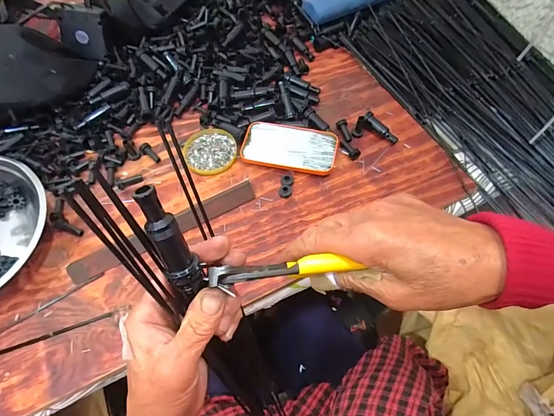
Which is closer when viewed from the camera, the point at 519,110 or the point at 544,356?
the point at 519,110

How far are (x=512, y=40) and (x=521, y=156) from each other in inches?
7.95

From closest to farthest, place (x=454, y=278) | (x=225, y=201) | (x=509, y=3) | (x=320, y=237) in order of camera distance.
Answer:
(x=454, y=278) < (x=320, y=237) < (x=225, y=201) < (x=509, y=3)

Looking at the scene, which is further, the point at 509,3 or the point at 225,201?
the point at 509,3

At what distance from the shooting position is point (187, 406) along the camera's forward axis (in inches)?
8.96

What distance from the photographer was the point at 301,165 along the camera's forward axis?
51.7cm

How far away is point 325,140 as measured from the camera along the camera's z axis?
53.8 cm

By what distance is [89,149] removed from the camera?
21.67 inches

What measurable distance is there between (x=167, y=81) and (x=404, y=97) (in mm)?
419

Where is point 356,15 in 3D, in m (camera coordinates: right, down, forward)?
(0.159, -0.385, 0.675)

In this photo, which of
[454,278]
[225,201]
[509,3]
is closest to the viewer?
[454,278]

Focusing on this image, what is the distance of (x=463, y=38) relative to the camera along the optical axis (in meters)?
0.581

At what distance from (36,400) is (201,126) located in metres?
0.430

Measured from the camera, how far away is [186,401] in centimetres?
22.5

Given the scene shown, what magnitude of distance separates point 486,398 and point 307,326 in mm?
373

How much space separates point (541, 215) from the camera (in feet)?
1.624

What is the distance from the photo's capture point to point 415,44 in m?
0.610

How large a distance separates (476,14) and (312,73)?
29.8 cm

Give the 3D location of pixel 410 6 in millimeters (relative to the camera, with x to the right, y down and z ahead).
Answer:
(250, -377, 633)

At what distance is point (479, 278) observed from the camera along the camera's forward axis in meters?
0.199

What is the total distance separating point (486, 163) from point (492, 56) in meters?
0.181

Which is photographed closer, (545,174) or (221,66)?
(545,174)

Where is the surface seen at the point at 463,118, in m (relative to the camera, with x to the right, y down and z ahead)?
(0.308, -0.148, 0.560)
